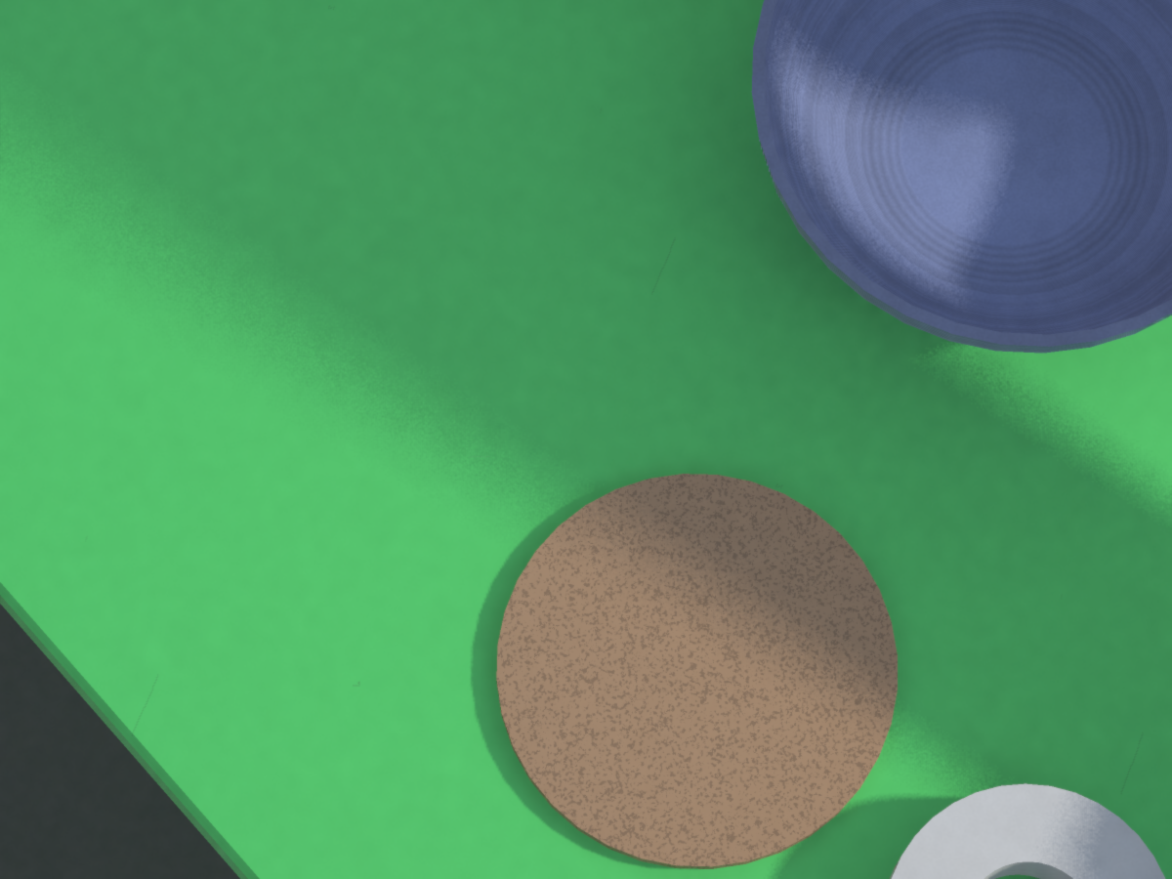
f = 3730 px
Question: Depth estimate for pixel [742, 236], please.
Answer: 94.9 cm

Question: In this picture, how far from the camera is the coaster at [696, 671]?
Answer: 91.3 cm

Question: Judge whether pixel [625, 565] lies more than 60 cm away from the camera.
Answer: yes

Question: Give the depth of pixel [857, 546] relative to the camera.
Answer: 92.7 cm

Question: Work out how far pixel [823, 428] is from the camera's viewpoint.
Answer: 93.5 cm

